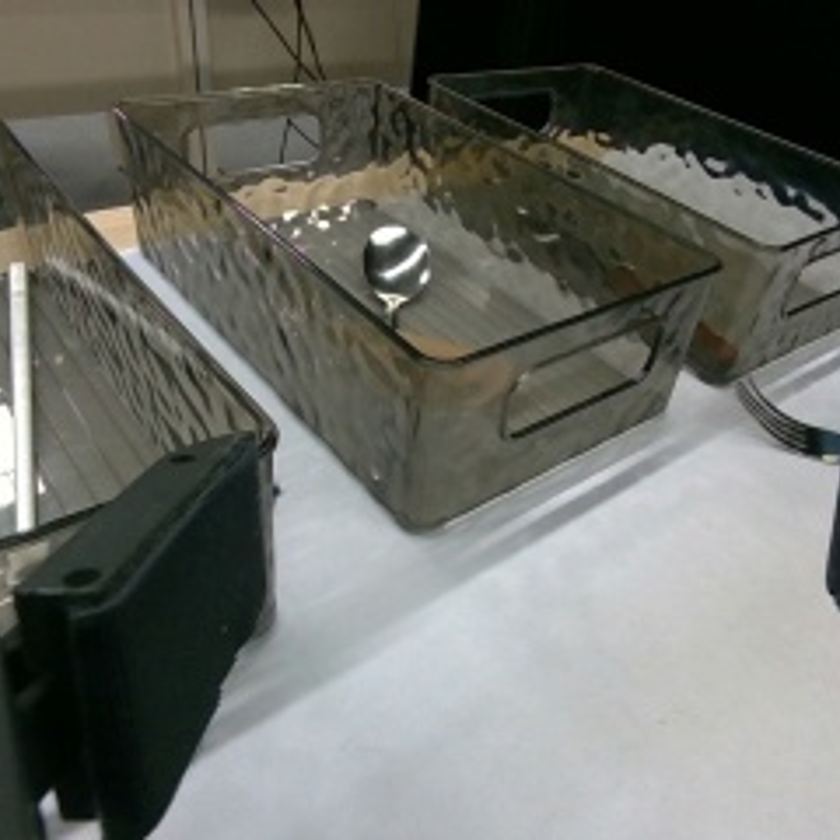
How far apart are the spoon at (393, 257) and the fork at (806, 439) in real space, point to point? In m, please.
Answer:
About 0.220 m apart.
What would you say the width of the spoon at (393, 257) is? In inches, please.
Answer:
Just about 1.2 in.
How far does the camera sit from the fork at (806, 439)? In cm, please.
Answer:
I'd say 34.9 cm.
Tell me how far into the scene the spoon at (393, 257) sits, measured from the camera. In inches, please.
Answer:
15.4 in.
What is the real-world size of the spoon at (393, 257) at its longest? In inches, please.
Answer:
Looks like 1.7 in.
